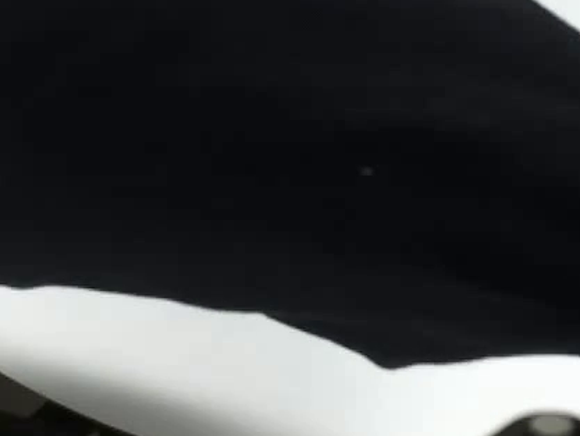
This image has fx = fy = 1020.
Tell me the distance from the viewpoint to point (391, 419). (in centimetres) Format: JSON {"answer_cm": 70.5}
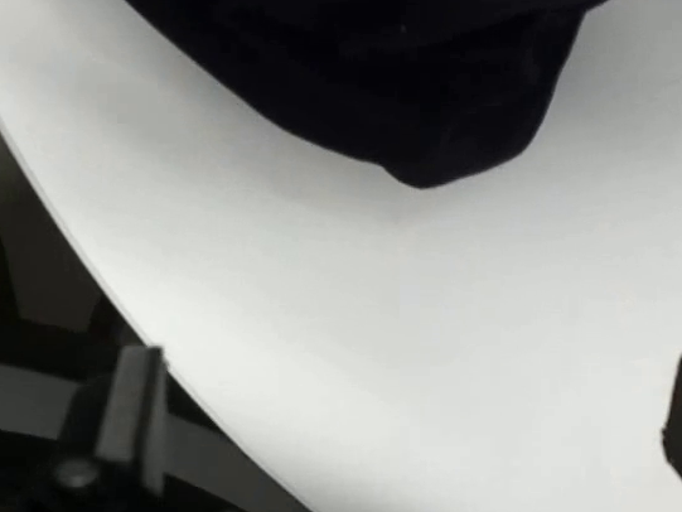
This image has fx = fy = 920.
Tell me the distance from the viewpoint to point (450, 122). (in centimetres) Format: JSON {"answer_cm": 26.1}
